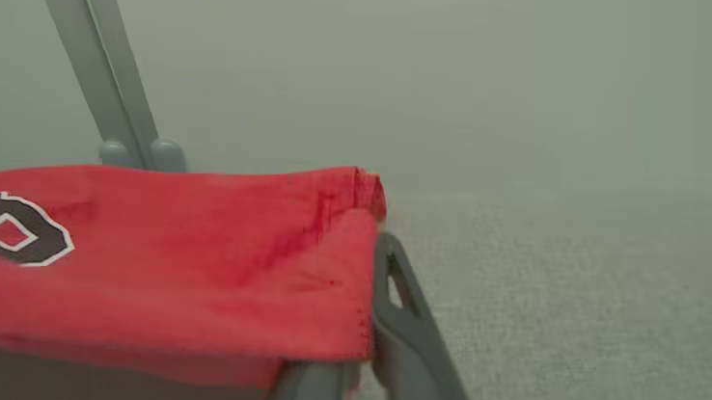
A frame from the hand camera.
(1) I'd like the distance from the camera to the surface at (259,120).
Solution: 60.1 centimetres.
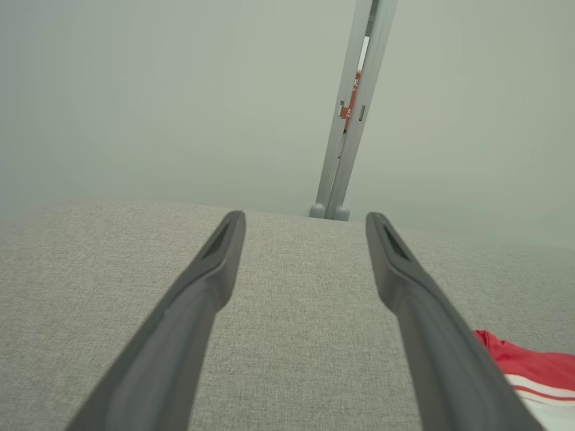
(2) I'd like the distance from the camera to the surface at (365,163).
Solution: 71.3 centimetres.
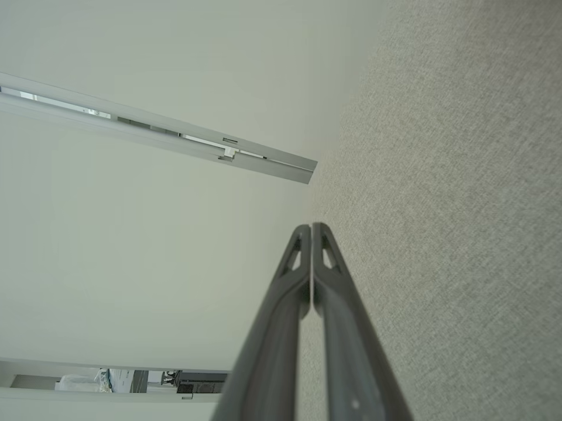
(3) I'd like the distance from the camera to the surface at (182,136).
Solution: 71.2 centimetres.
